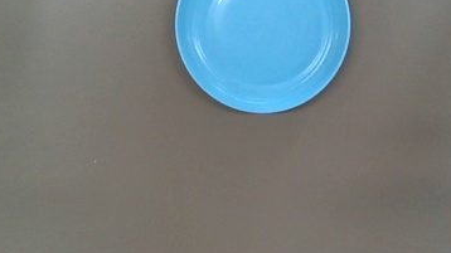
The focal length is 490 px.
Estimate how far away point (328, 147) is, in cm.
60.1
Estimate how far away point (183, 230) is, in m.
0.628
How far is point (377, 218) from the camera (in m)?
0.614
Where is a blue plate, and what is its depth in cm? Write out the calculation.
Pixel: (262, 24)
Edges: (175, 25), (349, 25)
Size in pixels = 349 - 175 = 174 px
Real size ~ 19.9 cm
Distance = focal length * real size / size in pixels = 490 * 19.9 / 174 = 56.0 cm
